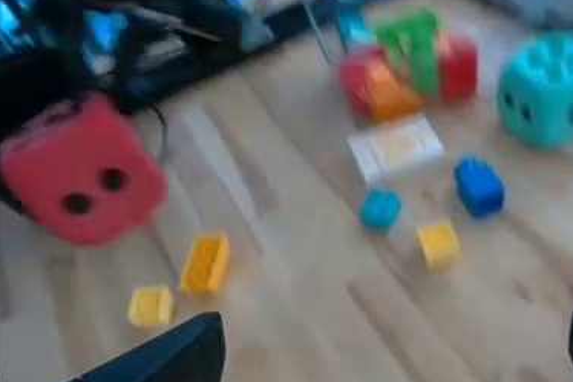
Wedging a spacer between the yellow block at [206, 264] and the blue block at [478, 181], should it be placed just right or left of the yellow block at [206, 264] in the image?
Right.
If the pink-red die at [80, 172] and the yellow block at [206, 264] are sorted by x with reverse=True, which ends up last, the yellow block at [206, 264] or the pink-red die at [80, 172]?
The pink-red die.
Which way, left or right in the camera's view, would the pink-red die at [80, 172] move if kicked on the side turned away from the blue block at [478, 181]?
Right.
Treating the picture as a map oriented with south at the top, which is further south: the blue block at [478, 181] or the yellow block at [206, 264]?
The blue block.
